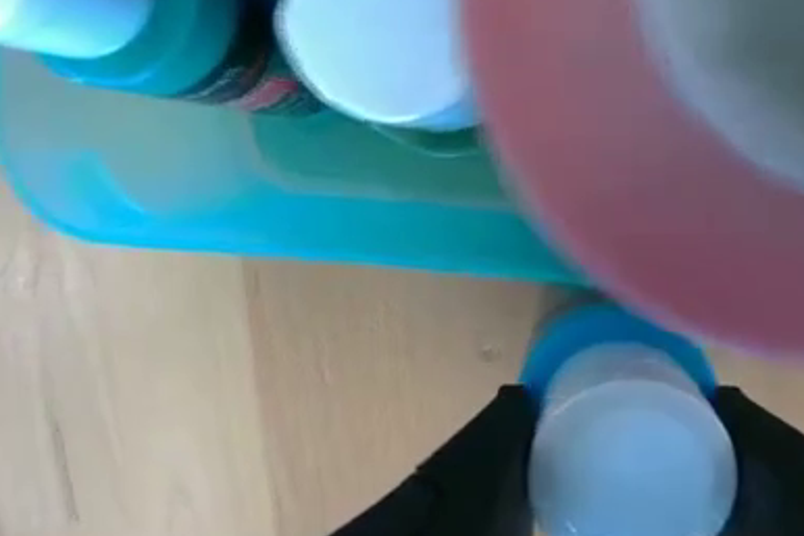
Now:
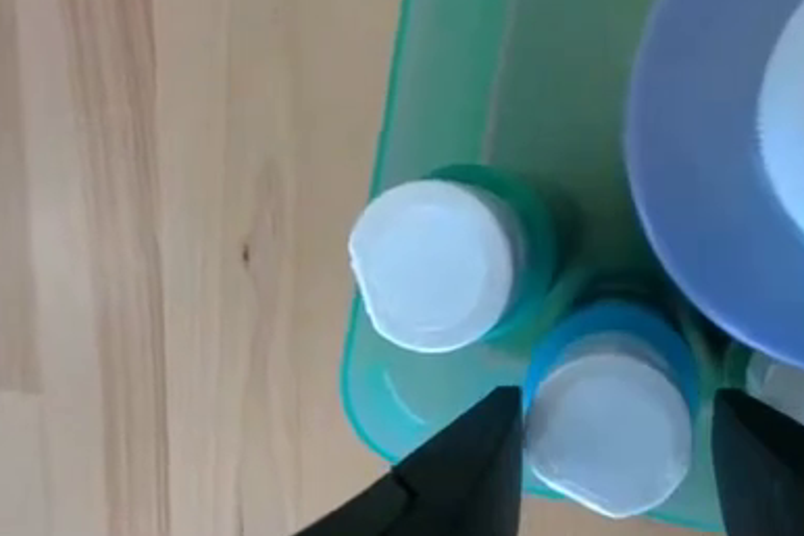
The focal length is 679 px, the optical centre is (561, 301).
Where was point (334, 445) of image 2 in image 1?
[135, 313]
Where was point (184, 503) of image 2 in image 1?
out of view
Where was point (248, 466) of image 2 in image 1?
[50, 351]
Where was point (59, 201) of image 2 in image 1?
out of view
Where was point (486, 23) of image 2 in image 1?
out of view
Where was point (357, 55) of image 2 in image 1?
out of view
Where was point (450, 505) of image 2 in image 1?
on the gripper
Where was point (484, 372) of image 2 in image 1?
[176, 125]
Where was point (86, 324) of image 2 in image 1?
out of view
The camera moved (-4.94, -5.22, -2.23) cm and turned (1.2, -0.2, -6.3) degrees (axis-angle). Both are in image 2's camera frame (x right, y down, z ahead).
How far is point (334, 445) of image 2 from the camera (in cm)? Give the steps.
In image 1: (135, 313)
Lens distortion: small
Without the rotation = (135, 313) rotated by (-1.2, 0.2, 6.3) degrees = (139, 281)
Shift in x = 139 − 334 = -195 px
Pixels from centre = 139 − 561 = -422 px
Depth = (focal length × move right − pixels from centre × move ahead) ÷ shift = (679 × (-4.94) − (-422) × (-2.23)) ÷ (-195) = (-3354.26 − 941.06) ÷ (-195) = -4295.32 ÷ (-195) = 22.0 cm
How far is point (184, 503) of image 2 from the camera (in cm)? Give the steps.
In image 1: out of view, so can't triangulate
Estimated depth ≈ 22.9 cm
